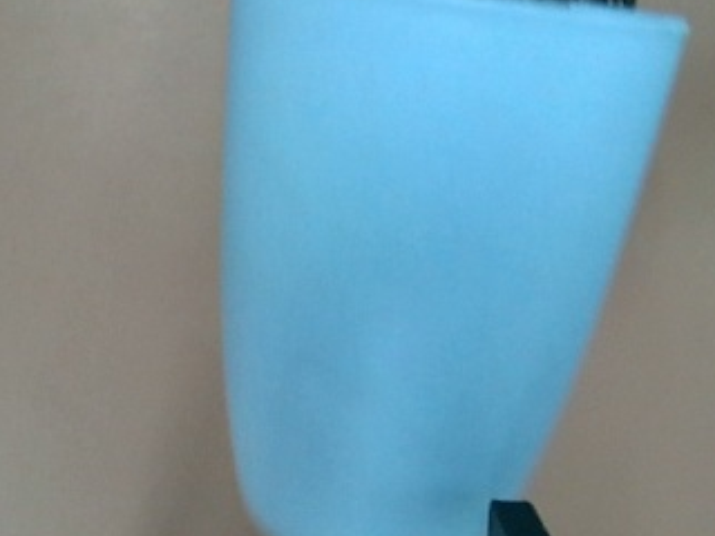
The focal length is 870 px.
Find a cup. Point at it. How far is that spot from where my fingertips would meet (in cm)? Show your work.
Where the fingertips would meet: pixel (236, 515), depth ≈ 16.4 cm
Cup: pixel (441, 144), depth ≈ 14.9 cm
Ahead = object depth - fingertip depth = 14.9 - 16.4 = -1.5 cm
Right of the fingertips ≈ 3.6 cm
Down from the fingertips ≈ -7.0 cm
Straight-line distance = sqrt(ahead^2 + right^2 + down^2) = sqrt((-1.5)^2 + 3.6^2 + (-7.0)^2) = 8.0 cm
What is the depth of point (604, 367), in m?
0.577
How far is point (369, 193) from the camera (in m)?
0.155
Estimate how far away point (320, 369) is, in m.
0.173
